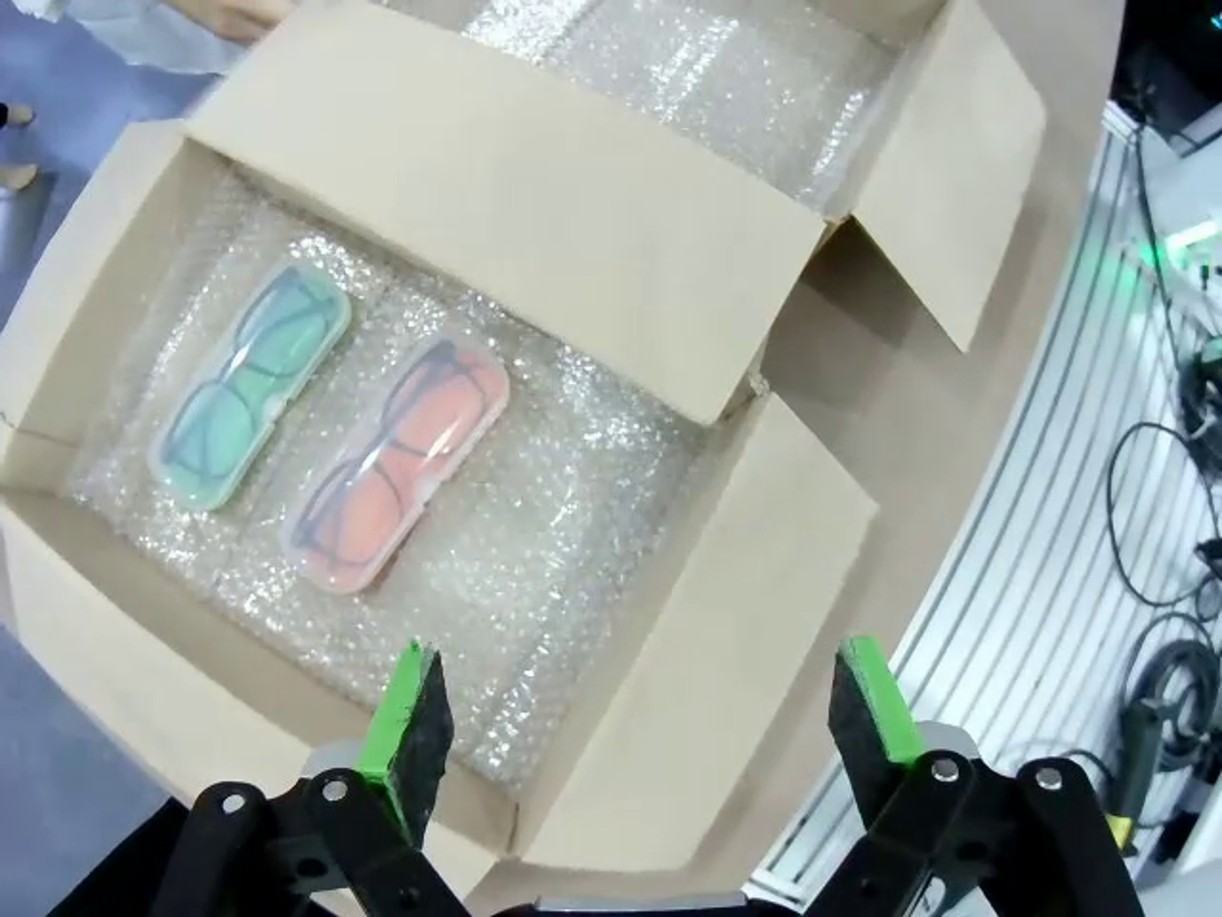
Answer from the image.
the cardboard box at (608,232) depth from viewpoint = 363 millimeters
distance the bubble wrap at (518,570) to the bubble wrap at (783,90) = 374 millimeters
